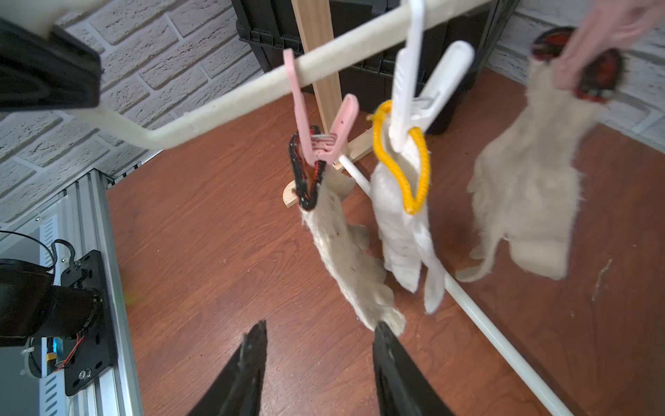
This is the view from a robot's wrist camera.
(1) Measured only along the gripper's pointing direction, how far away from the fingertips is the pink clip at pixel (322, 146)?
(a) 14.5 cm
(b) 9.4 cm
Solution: b
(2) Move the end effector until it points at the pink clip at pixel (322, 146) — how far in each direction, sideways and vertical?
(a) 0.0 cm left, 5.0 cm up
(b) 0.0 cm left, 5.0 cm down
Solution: a
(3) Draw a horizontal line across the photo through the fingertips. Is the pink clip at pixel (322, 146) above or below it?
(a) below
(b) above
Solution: b
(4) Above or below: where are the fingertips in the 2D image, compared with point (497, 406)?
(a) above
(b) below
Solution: a
